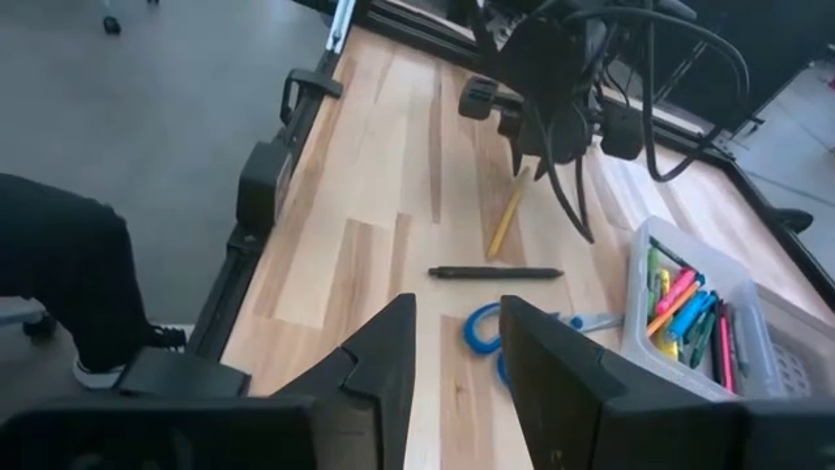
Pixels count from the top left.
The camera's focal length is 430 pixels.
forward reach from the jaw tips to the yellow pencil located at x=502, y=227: 31.6 cm
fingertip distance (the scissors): 31.8 cm
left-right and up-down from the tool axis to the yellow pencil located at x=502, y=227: right: 7.5 cm, down: 8.8 cm
